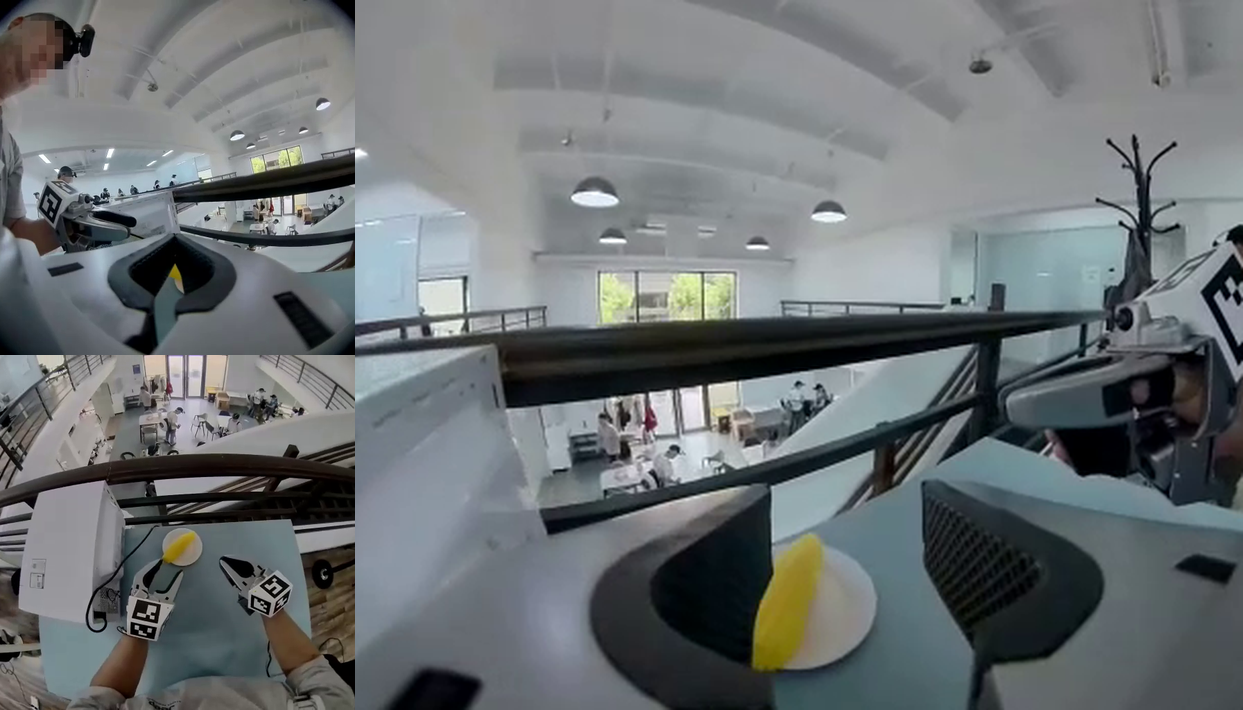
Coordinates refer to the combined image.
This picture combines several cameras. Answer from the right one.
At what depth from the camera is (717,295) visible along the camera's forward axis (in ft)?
23.382

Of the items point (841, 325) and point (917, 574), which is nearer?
point (917, 574)

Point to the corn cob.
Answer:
(788, 600)

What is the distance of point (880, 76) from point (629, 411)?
7.781 metres

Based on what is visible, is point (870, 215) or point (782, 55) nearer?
point (782, 55)

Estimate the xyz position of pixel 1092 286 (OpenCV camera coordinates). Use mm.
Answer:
(4413, -996, 3362)

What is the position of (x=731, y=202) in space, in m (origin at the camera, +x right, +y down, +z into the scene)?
(-1.481, -3.177, 6.074)

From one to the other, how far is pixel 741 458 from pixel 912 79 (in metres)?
6.340

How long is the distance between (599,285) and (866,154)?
5.928m

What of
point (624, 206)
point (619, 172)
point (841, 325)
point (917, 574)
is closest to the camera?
point (917, 574)

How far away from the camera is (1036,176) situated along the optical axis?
2.620 metres

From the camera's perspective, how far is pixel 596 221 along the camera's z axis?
5.419m

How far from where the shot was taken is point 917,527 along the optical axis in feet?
1.162

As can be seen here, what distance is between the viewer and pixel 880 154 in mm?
4298

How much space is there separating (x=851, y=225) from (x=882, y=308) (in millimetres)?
1682

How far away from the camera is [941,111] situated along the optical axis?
2.991 meters

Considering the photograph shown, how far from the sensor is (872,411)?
2.560m

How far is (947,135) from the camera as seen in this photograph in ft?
11.250
